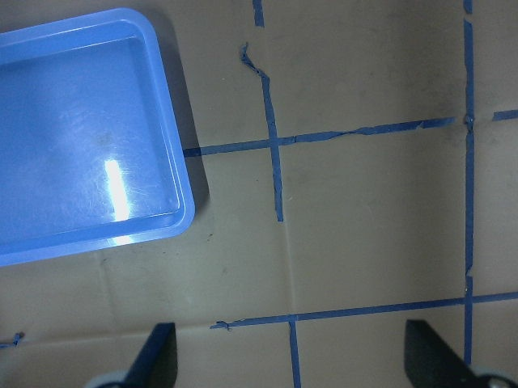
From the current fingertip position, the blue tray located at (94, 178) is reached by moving 225 mm left, 49 mm up and 322 mm forward.
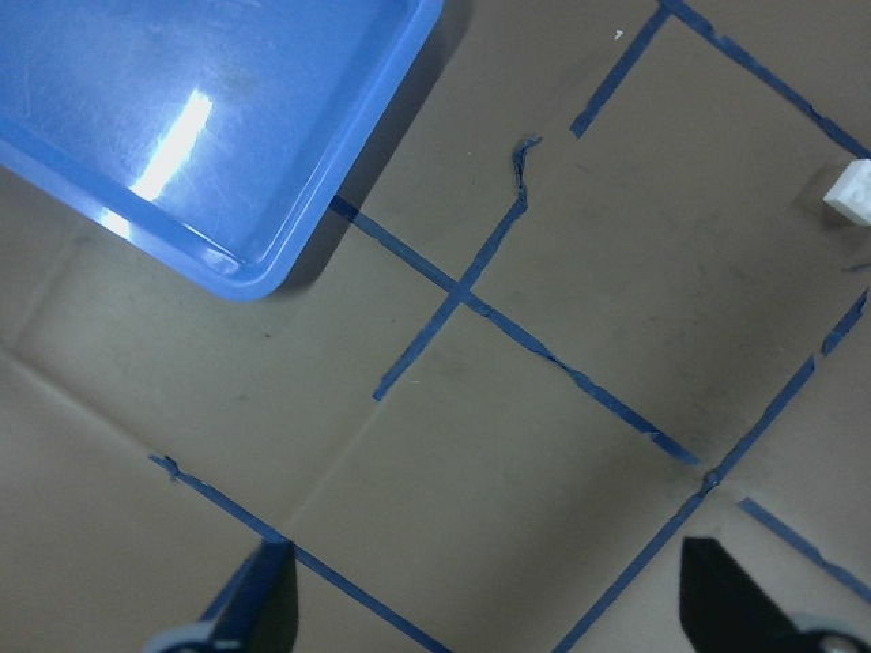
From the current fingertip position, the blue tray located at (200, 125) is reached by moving 180 mm left, 172 mm up and 299 mm forward.
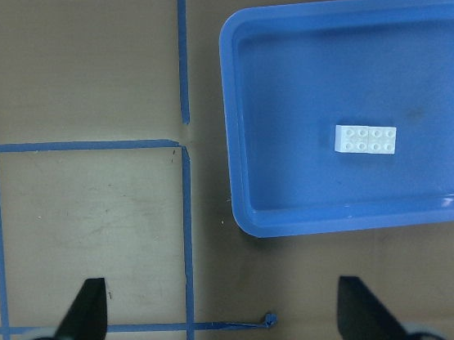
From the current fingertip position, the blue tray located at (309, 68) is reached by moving 128 mm right, 119 mm up and 314 mm forward.
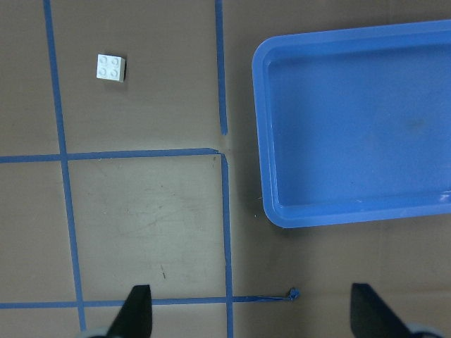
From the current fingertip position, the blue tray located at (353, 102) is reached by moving 171 mm right, 122 mm up and 328 mm forward.
